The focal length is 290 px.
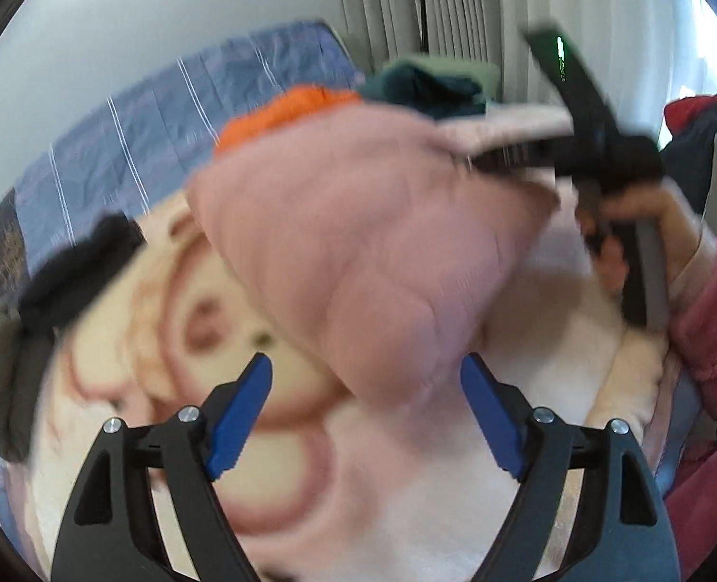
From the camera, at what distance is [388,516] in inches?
4.07

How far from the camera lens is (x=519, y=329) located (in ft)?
0.535

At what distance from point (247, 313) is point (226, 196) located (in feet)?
0.292

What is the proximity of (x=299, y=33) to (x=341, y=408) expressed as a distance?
1412 millimetres

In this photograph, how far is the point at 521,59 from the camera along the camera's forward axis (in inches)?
28.78

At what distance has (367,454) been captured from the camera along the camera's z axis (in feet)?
0.414

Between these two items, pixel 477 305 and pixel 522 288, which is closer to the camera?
pixel 477 305

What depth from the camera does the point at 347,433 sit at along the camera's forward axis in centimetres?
13.6

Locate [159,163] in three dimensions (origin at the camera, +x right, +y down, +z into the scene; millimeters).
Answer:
(-676, -419, 750)

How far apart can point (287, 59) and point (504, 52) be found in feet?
2.870

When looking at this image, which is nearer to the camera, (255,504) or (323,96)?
(255,504)

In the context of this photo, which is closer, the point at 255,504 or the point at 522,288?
the point at 255,504

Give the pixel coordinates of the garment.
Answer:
(365,242)

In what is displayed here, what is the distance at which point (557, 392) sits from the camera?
0.128m

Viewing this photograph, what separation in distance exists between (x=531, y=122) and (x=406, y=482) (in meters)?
0.553

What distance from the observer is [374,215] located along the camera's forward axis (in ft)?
0.445

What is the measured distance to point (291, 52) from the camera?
35.04 inches

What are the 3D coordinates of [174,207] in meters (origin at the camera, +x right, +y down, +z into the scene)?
(-0.456, -0.201, 0.597)
